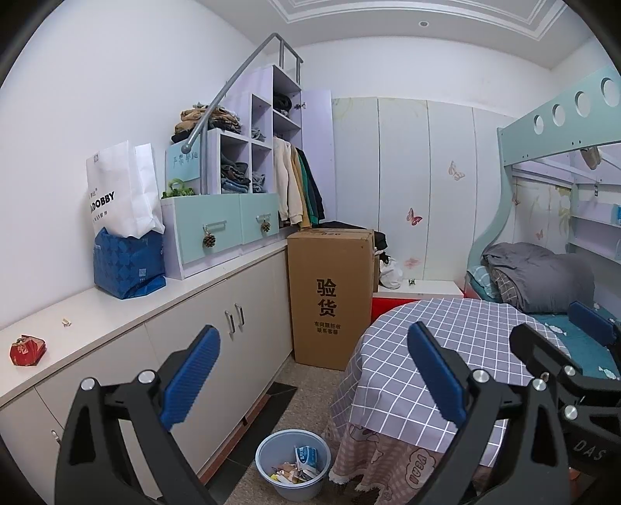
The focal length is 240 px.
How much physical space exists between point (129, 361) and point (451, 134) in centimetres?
221.5

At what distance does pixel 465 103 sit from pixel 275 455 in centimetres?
250.5

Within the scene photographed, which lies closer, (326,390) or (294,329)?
(326,390)

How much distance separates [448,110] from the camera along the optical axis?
138.8 cm

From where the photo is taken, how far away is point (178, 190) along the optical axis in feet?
2.95

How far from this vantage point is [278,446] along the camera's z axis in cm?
67.4

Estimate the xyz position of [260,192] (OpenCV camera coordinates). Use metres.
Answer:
(-0.301, -0.393, 1.338)

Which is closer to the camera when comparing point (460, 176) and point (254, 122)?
point (254, 122)

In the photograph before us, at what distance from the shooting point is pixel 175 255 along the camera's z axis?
75.2 cm

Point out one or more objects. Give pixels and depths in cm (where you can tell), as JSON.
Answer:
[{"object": "long white cabinet", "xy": [217, 310], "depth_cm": 80.1}, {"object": "blue wastebasket", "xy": [292, 462], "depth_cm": 69.5}, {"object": "red wrapper", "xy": [27, 349]}, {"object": "tall cardboard box", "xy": [330, 295], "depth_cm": 128.2}, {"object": "bunk bed", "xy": [550, 134]}]

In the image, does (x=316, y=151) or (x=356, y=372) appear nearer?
(x=356, y=372)

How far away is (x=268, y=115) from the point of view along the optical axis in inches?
49.57

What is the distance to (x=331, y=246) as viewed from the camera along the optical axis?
1208 millimetres

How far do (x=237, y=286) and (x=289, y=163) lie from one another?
0.85m

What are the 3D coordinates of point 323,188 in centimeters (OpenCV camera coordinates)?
(8.9, -54.4, 178.3)

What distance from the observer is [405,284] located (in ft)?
5.60

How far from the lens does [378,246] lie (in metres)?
1.67

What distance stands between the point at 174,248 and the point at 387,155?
1.58m
